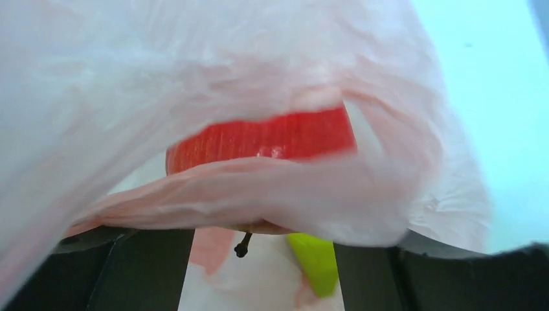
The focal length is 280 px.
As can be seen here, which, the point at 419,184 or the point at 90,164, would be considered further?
the point at 419,184

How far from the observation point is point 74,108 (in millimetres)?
222

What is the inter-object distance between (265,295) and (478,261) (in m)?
0.242

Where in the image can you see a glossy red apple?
(259,137)

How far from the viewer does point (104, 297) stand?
6.7 cm

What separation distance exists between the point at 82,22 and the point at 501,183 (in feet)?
1.708

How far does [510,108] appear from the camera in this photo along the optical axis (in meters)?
0.411

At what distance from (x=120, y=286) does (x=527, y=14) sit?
2.165 ft

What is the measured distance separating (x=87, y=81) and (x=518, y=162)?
1.774ft

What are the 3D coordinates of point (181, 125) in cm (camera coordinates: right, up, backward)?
(-8.1, 3.0, -24.9)

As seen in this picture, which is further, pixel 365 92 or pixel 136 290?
pixel 365 92

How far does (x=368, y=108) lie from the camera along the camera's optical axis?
0.322 metres

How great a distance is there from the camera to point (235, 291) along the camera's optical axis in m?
0.244

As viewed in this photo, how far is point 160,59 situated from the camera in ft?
0.826

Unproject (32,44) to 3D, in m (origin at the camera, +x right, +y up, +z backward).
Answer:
(-0.189, 0.090, -0.217)

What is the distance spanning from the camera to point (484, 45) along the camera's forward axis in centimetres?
41.0

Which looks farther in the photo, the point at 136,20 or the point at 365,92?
the point at 365,92

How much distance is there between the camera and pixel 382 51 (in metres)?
0.342
